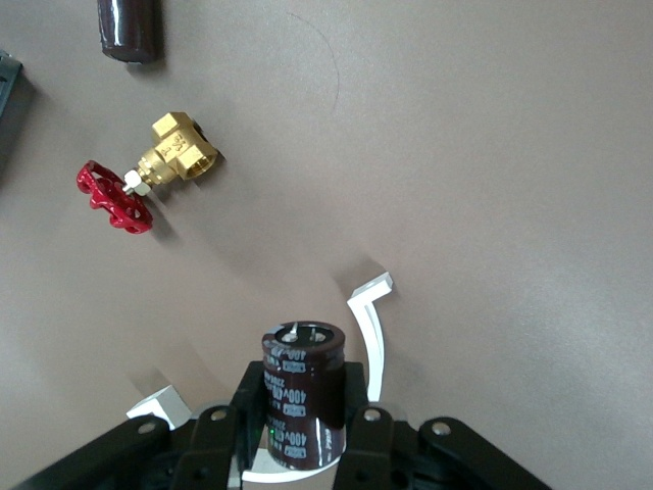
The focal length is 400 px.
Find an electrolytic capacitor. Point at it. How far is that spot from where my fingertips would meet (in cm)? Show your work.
Where the fingertips would meet: pixel (305, 398), depth ≈ 16.4 cm
Electrolytic capacitor: pixel (302, 393), depth ≈ 13.2 cm
Ahead = object depth - fingertip depth = 13.2 - 16.4 = -3.2 cm
Right of the fingertips ≈ 0.1 cm
Down from the fingertips ≈ -1.4 cm
Distance = sqrt(ahead^2 + right^2 + down^2) = sqrt((-3.2)^2 + 0.1^2 + (-1.4)^2) = 3.5 cm
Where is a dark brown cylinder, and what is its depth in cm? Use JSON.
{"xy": [129, 28], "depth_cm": 22.8}
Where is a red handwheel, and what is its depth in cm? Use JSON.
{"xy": [129, 213], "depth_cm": 23.2}
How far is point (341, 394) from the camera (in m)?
0.140
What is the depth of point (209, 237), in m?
0.264
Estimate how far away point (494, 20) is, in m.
0.216
